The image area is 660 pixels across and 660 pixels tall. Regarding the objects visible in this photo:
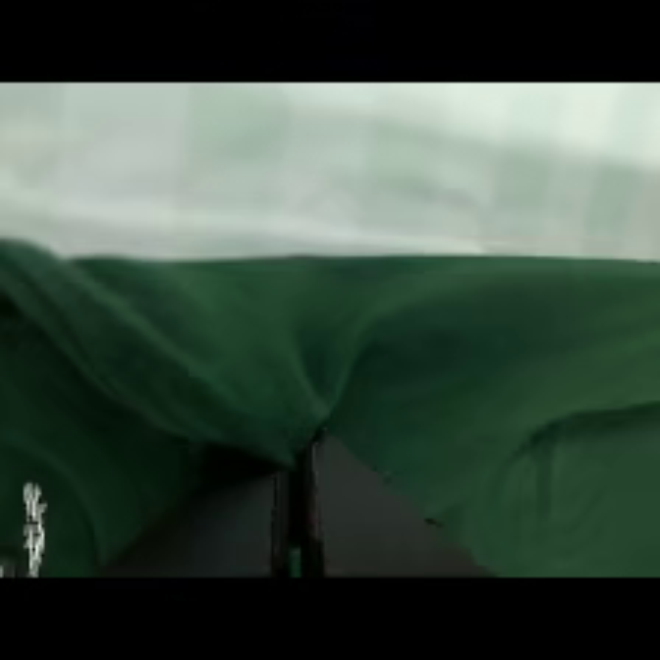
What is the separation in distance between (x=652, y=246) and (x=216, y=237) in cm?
27.8

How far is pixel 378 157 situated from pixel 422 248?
1.84 inches

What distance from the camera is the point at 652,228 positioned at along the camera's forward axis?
39.9 centimetres

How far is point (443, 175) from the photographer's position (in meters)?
0.30

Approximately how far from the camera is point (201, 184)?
239 millimetres

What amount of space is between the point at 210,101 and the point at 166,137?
20 mm

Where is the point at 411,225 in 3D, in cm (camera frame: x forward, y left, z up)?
(29.6, -4.3, 4.9)

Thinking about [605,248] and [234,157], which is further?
[605,248]

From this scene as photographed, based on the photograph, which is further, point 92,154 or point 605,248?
point 605,248

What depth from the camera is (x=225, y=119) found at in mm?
239

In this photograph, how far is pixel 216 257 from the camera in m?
0.25

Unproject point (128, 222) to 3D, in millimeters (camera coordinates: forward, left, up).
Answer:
(228, 58, 38)

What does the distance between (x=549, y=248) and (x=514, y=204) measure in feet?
0.13

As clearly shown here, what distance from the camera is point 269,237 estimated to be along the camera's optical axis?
0.26m

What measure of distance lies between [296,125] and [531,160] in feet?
0.43

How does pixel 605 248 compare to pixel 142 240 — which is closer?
pixel 142 240

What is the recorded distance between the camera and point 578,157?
0.35 m

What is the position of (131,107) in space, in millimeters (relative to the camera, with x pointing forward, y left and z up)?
(221, 55, 73)

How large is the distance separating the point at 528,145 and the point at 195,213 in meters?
0.17

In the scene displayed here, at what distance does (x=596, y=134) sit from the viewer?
35.0 centimetres

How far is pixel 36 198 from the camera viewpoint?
0.21 meters
